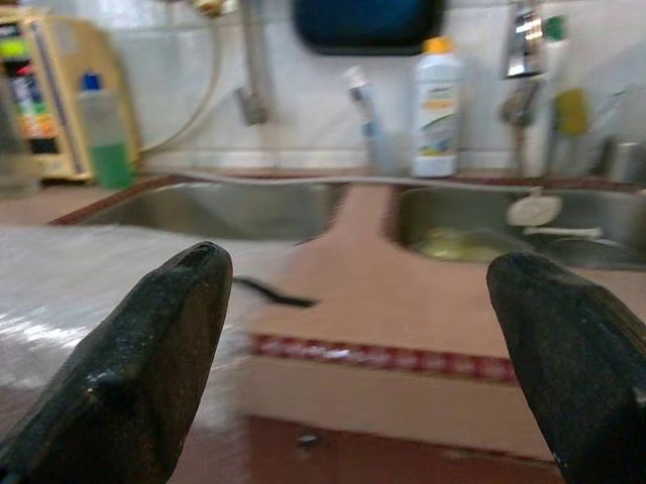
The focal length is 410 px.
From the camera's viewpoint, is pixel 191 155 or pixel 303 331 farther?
pixel 191 155

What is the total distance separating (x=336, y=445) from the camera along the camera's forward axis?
1.059ft

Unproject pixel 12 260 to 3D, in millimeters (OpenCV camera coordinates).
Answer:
(-330, 26, 426)

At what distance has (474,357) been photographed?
11.02 inches

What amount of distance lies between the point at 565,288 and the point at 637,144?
0.72 m

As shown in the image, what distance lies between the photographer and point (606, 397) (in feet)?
0.20

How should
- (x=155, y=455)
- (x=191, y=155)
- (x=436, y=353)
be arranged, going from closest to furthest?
1. (x=155, y=455)
2. (x=436, y=353)
3. (x=191, y=155)

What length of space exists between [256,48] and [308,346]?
0.65m

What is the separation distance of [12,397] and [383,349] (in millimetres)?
327

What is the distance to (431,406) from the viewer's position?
290mm

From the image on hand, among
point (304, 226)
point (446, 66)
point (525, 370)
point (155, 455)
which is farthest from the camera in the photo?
point (304, 226)

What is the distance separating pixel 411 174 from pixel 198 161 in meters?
0.46

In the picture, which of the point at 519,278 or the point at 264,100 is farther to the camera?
the point at 264,100

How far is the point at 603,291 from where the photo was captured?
0.07 metres

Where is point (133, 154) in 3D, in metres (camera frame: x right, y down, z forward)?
(-0.410, -0.176, 0.869)

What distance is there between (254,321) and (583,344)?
28.3cm

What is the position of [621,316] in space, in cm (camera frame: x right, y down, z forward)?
(4.9, 1.3, 6.6)

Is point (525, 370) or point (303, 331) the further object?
point (303, 331)

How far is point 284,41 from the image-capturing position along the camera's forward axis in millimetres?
756

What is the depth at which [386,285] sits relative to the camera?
379mm

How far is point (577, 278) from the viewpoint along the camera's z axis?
7.9 centimetres

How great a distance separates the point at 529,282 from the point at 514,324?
12 mm

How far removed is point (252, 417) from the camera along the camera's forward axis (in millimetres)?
325
